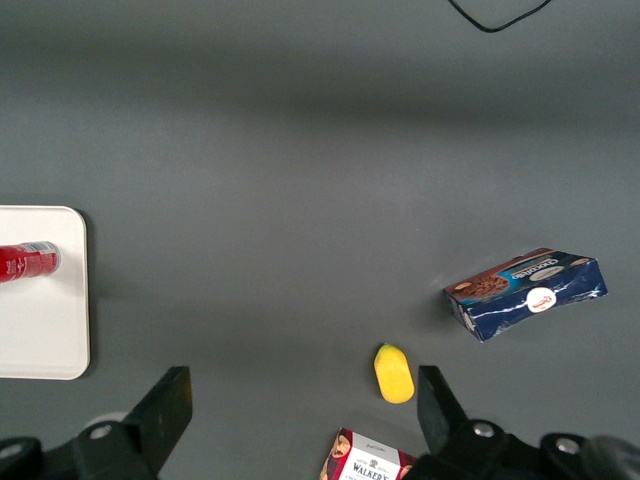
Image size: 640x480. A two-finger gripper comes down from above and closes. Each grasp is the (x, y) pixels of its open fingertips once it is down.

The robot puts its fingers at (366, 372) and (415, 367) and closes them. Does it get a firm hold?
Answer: Yes

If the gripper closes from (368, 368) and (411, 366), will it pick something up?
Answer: Yes

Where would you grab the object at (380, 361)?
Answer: [[367, 370], [413, 368]]

